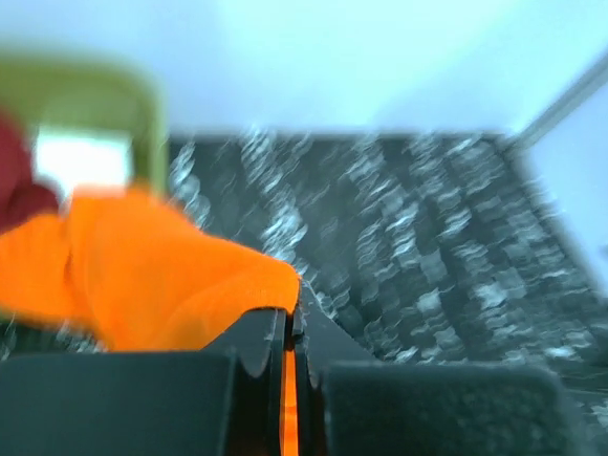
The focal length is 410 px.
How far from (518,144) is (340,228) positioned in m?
0.559

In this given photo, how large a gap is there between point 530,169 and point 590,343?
1.288ft

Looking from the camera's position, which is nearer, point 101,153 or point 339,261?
point 101,153

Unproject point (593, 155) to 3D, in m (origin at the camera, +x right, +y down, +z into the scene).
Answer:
(0.580, -0.145, 0.822)

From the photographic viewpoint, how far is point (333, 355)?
0.081 meters

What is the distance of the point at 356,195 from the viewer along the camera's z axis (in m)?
0.719

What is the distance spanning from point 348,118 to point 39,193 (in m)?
0.510

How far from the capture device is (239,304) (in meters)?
0.111

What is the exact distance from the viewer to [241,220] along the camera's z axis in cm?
62.3

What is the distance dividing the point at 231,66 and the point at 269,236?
251 millimetres

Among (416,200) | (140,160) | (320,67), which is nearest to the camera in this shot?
(140,160)

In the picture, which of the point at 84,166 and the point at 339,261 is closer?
the point at 84,166

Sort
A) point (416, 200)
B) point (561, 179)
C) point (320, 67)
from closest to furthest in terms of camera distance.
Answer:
1. point (320, 67)
2. point (416, 200)
3. point (561, 179)

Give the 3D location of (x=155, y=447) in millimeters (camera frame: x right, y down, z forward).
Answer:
(-14, 21, 37)

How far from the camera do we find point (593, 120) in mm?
816

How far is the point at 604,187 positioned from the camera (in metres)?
0.808

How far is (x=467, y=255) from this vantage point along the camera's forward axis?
724 mm

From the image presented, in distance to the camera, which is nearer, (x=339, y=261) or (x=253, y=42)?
(x=253, y=42)

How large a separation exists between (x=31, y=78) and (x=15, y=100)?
0.141 feet

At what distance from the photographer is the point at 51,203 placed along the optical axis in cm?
48.4

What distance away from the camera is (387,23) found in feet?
1.934

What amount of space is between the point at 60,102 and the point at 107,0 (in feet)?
0.461

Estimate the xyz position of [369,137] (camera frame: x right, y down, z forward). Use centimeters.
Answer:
(12.8, -17.7, 80.6)
